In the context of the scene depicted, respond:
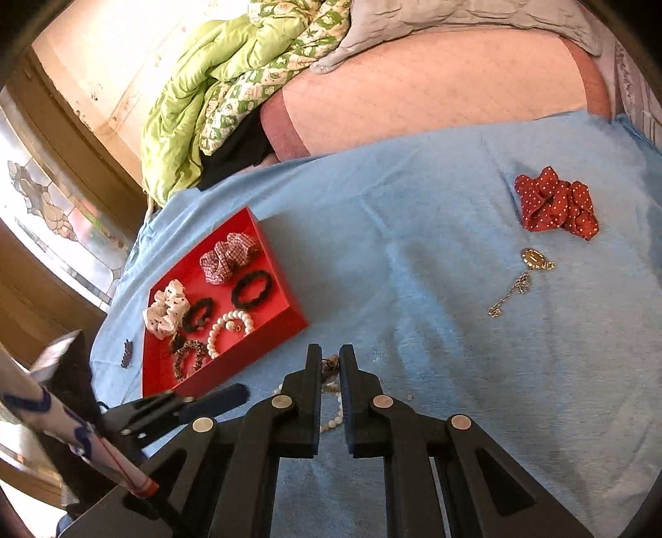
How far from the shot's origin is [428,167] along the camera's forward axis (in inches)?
11.56

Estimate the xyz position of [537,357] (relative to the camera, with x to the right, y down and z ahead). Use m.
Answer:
(0.149, 0.051, 0.128)

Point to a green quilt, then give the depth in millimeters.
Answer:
[199, 104], 482 millimeters

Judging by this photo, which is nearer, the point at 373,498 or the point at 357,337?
the point at 373,498

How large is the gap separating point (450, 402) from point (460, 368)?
0.083ft

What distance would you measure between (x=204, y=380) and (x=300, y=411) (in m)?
0.201

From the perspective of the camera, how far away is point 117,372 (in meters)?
0.347

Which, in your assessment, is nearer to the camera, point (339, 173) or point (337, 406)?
point (337, 406)

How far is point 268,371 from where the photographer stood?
226 millimetres

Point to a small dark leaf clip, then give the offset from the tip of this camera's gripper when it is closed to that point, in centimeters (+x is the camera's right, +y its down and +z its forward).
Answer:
(126, 352), offset (-37.4, 8.9, 22.6)

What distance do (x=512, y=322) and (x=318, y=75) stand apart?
0.505 meters

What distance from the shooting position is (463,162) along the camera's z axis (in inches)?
10.62

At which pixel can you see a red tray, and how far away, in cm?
(290, 321), 22.4 cm

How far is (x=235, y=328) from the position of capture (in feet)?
0.885

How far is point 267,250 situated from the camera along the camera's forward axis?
0.295 metres

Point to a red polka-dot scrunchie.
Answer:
(555, 202)

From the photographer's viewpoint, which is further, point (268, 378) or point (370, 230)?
point (370, 230)

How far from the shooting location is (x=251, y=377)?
23.1 cm

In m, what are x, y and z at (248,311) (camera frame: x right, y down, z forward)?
(-0.089, 0.030, 0.281)

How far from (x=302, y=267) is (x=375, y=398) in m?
0.222

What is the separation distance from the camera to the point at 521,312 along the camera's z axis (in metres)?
0.152
